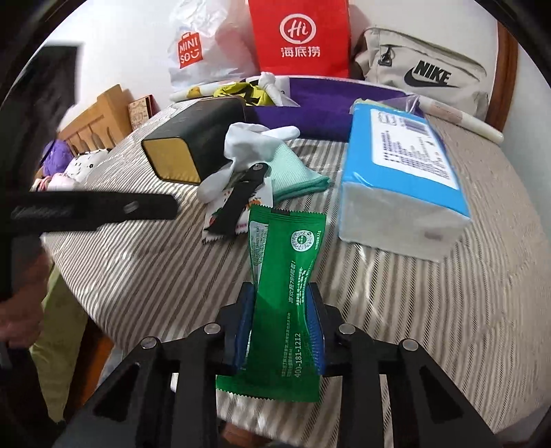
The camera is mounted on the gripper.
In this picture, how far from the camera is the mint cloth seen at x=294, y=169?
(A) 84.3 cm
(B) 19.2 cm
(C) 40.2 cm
(B)
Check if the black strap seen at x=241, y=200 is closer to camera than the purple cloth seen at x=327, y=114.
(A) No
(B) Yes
(B)
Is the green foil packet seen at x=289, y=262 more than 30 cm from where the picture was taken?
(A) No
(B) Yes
(A)
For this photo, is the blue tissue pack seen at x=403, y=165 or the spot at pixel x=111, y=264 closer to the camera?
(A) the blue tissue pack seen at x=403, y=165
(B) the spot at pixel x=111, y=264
(A)
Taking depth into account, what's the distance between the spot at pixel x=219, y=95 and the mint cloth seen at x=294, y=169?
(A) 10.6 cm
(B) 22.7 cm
(B)
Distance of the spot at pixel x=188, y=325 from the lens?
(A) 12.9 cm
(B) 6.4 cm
(A)
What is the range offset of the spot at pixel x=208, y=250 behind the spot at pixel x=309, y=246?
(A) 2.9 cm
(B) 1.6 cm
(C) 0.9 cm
(A)
